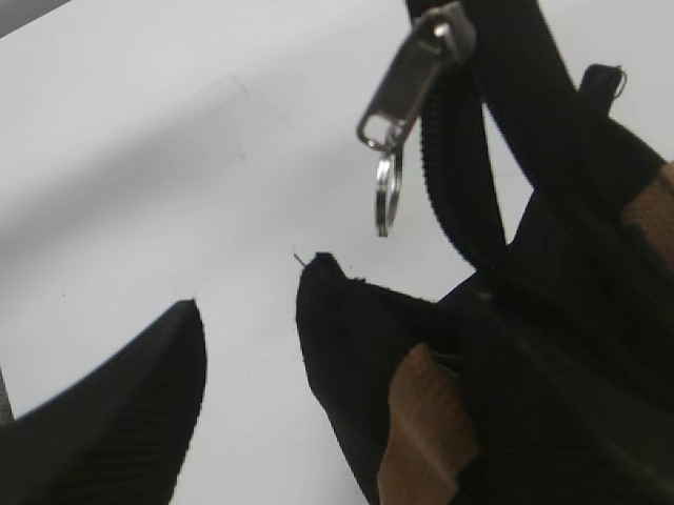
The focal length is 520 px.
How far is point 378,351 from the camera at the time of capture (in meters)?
0.13

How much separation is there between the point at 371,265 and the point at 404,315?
199 mm

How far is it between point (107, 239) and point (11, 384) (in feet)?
0.36

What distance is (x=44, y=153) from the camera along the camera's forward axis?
414mm

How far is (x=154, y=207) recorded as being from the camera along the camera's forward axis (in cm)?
37.4

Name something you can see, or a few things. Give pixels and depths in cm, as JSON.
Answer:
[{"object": "zipper", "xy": [413, 74], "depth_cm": 8.7}]

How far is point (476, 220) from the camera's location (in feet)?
0.36

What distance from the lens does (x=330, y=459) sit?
0.28 m

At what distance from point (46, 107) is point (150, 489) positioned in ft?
1.42

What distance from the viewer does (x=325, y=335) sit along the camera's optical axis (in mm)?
147

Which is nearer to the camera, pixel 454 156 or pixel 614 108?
pixel 454 156

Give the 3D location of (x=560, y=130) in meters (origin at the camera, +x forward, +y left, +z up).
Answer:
(0.100, -0.042, 0.020)

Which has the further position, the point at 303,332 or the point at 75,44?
the point at 75,44

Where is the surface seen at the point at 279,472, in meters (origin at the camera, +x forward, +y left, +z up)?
(0.285, 0.033, -0.131)

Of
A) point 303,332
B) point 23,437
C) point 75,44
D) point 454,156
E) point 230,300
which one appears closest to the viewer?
point 23,437

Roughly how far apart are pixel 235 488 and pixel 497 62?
273 mm

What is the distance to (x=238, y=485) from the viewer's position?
0.29m

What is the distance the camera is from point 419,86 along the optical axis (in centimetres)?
8.8
